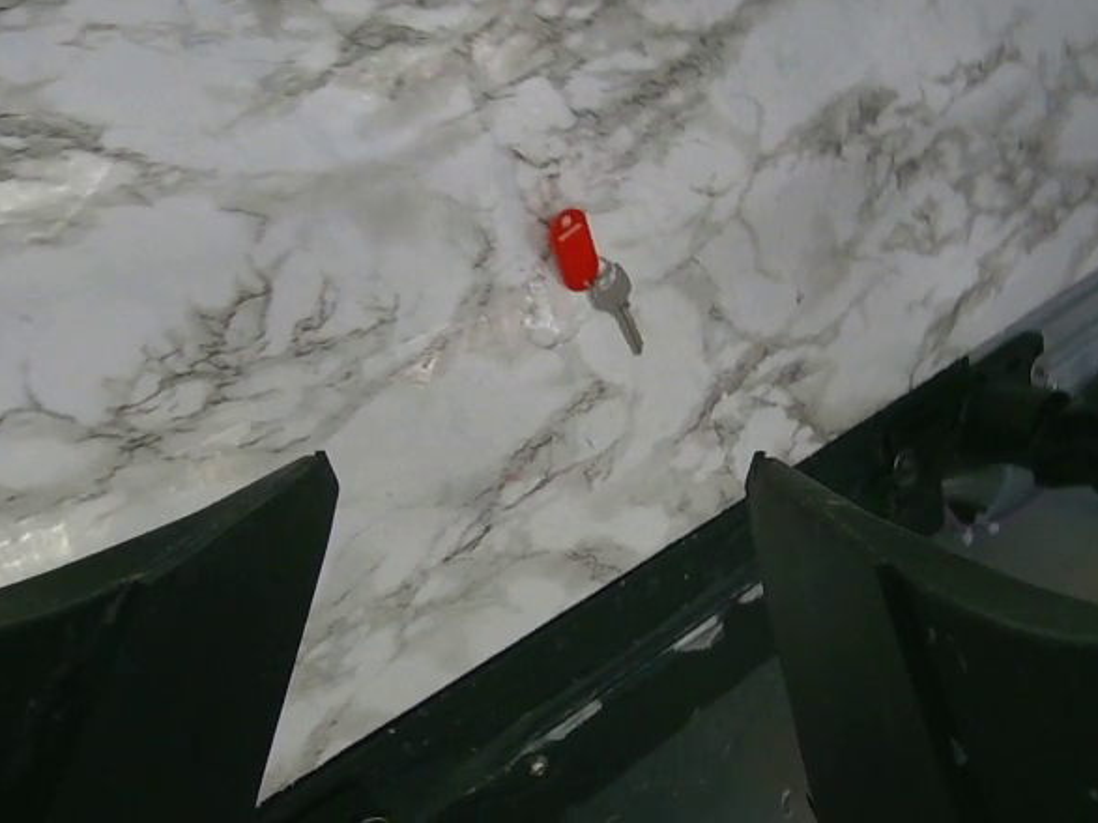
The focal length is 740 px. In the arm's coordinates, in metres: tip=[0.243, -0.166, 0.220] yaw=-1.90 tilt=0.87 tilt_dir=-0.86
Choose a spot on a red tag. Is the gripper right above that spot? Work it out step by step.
Red tag: pixel (571, 238)
Spot straight below the gripper: (316, 366)
Gap right in the picture ≈ 0.121 m
Gap up in the picture ≈ 0.057 m
Picture right, in the arm's axes = (cos(yaw), sin(yaw)) = (cos(-1.90), sin(-1.90)) = (-0.323, -0.946)
Picture up, in the arm's axes = (-sin(yaw), cos(yaw)) = (0.946, -0.323)
Move = gap right × picture right + gap up × picture up = 0.121 × (-0.323, -0.946) + 0.057 × (0.946, -0.323) = (0.015, -0.133) m
Goal = tip + move = (0.243, -0.166) + (0.015, -0.133) = (0.258, -0.299) m
Distance to move = √(0.015² + (-0.133)²) = 0.134 m
Lined up (within 0.02 m)? 0.134 ≥ 0.02, so no
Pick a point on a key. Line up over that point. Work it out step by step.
Key: pixel (612, 288)
Spot straight below the gripper: (316, 366)
Gap right in the picture ≈ 0.155 m
Gap up in the picture ≈ 0.032 m
Picture right, in the arm's axes = (cos(yaw), sin(yaw)) = (cos(-1.90), sin(-1.90)) = (-0.323, -0.946)
Picture up, in the arm's axes = (-sin(yaw), cos(yaw)) = (0.946, -0.323)
Move = gap right × picture right + gap up × picture up = 0.155 × (-0.323, -0.946) + 0.032 × (0.946, -0.323) = (-0.020, -0.157) m
Goal = tip + move = (0.243, -0.166) + (-0.020, -0.157) = (0.223, -0.323) m
Distance to move = √((-0.020)² + (-0.157)²) = 0.158 m
Already lined up (within 0.02 m)? 0.158 ≥ 0.02, so no
